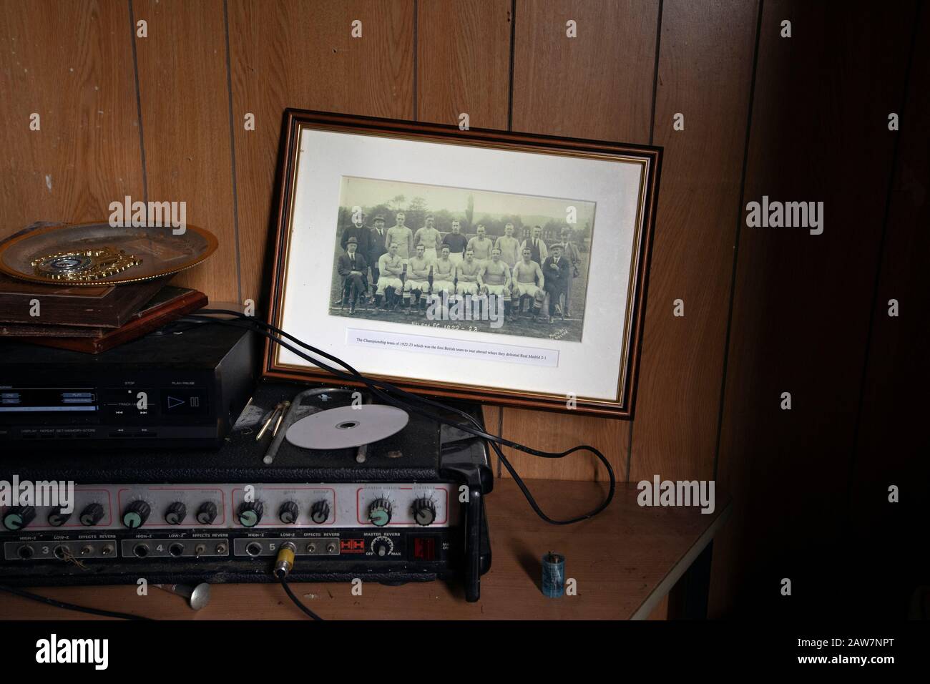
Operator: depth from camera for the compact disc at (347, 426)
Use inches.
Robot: It's 36.9 inches away.
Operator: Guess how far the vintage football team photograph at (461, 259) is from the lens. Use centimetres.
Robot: 103.4 centimetres from the camera.
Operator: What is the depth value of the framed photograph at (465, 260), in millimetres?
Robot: It's roughly 1034 millimetres from the lens.
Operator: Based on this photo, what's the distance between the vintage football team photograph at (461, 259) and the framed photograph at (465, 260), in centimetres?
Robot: I get 0.4 centimetres.
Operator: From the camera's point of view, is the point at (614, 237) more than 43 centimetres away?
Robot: yes
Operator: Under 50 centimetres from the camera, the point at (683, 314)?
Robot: no
